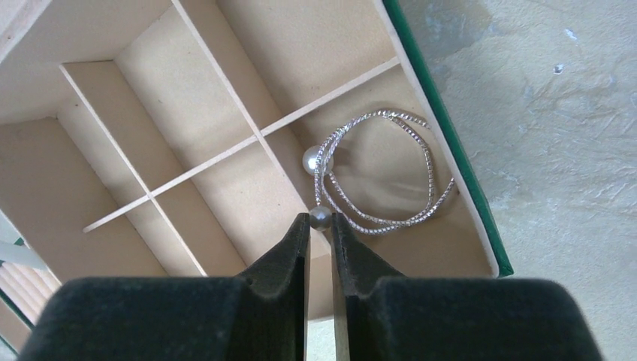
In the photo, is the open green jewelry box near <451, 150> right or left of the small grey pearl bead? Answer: right
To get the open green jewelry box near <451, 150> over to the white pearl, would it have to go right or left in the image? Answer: left
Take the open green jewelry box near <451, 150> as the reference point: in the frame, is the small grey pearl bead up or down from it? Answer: down
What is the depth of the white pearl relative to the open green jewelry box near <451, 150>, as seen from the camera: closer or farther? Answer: farther
